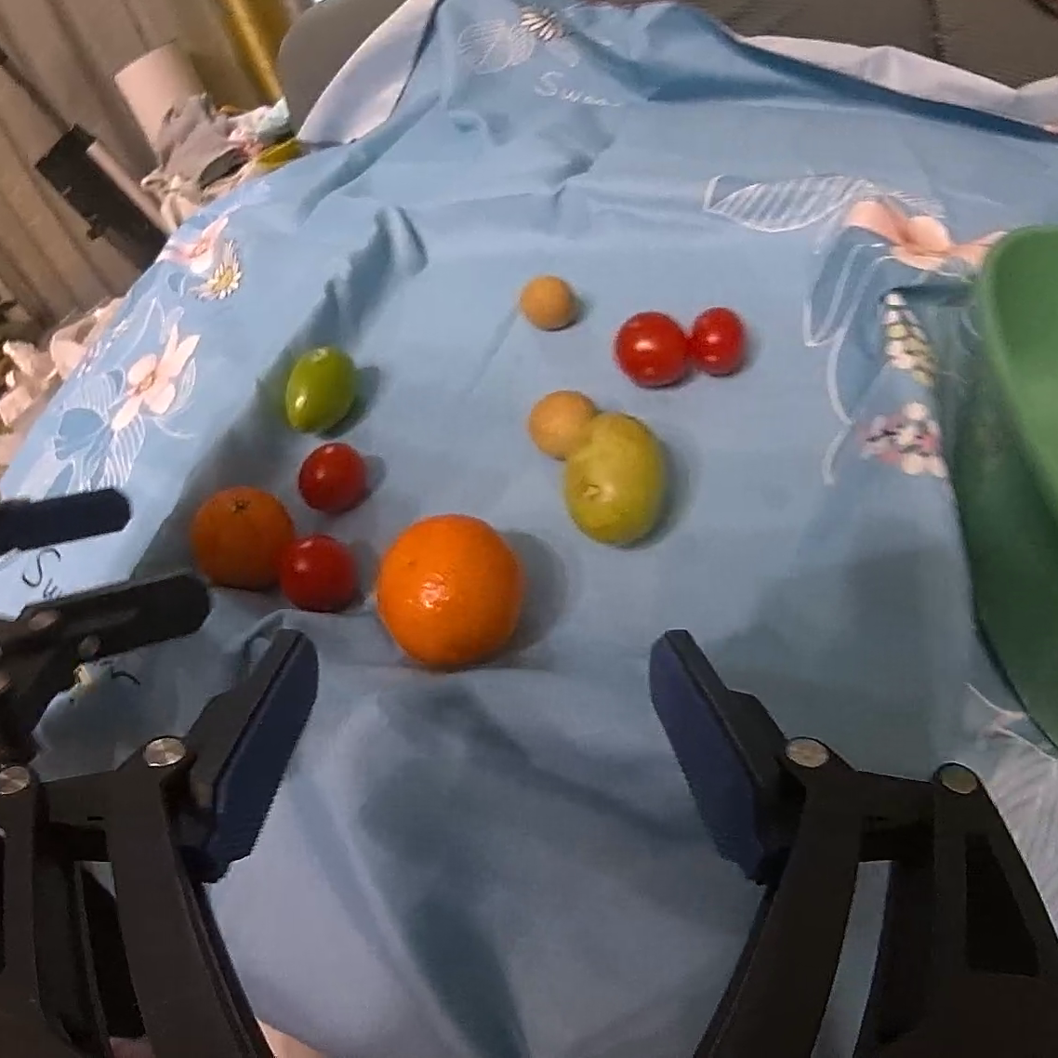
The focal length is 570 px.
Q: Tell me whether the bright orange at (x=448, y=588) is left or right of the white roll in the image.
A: right
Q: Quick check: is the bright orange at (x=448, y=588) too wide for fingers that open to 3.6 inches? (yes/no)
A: no
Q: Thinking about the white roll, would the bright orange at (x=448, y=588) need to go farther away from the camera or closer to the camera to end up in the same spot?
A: farther
